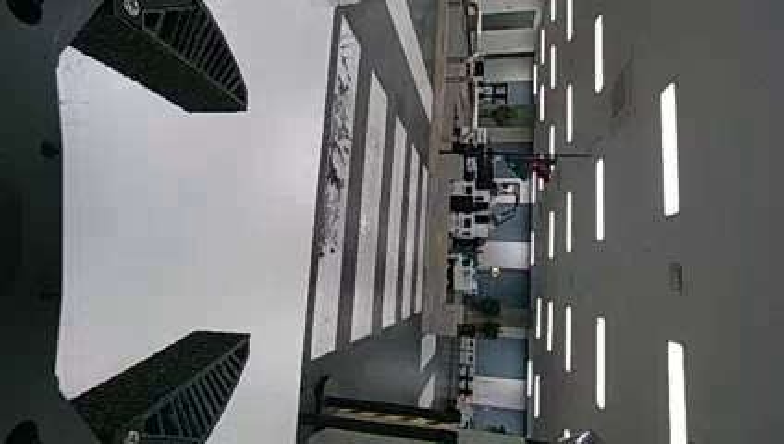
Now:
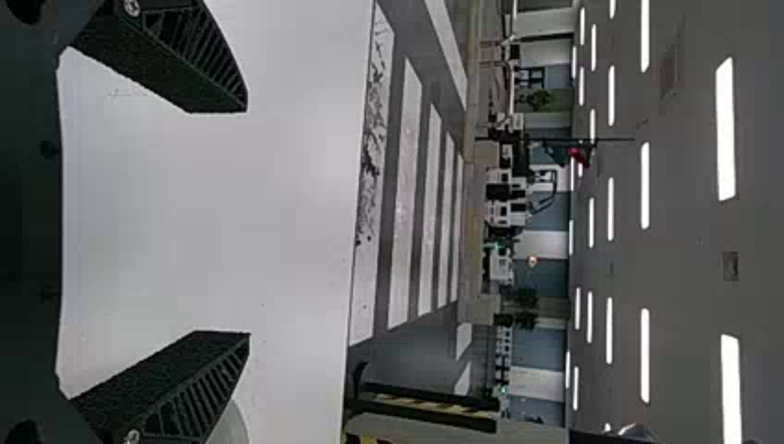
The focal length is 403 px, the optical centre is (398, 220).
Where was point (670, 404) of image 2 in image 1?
[624, 409]
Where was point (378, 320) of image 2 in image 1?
[340, 334]
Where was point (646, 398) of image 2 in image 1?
[602, 404]
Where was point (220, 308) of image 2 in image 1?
[166, 332]
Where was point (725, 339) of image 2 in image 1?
[671, 346]
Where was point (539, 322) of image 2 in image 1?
[501, 332]
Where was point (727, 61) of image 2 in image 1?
[670, 86]
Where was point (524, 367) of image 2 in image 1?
[487, 376]
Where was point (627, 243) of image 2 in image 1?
[584, 254]
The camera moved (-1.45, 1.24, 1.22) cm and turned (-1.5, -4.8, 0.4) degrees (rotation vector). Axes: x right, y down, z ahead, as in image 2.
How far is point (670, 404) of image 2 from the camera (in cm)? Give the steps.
Match in image 1: (624, 409)
Lens distortion: small
With the camera's turn undone = (624, 409) rotated by (1.5, 4.8, -0.4) degrees = (669, 404)
Disparity in x = 669 - 670 = -1 px, too small to triangulate
Depth by eye ≈ 459.4 cm
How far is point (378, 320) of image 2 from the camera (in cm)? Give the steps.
Match in image 1: (340, 334)
Lens distortion: small
With the camera's turn undone = (340, 334) rotated by (1.5, 4.8, -0.4) degrees = (375, 322)
Disparity in x = 375 - 378 = -3 px, too small to triangulate
Depth by eye ≈ 292.3 cm
